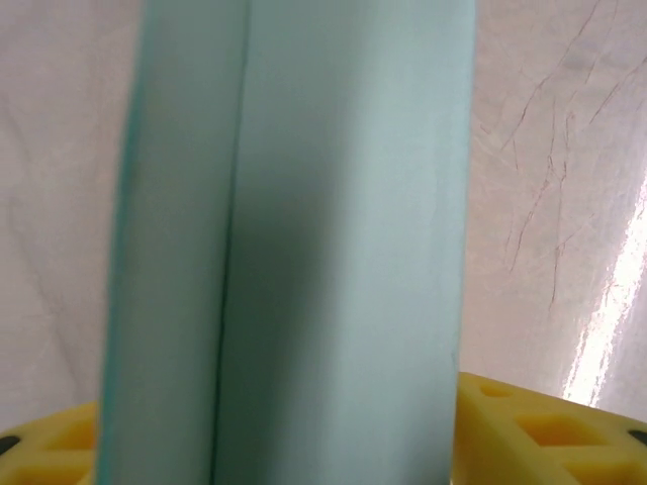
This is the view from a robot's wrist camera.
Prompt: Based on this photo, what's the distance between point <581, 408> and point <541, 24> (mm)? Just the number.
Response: 148

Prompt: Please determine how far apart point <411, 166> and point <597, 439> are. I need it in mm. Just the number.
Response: 52

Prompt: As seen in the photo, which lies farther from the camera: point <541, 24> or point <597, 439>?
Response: point <541, 24>

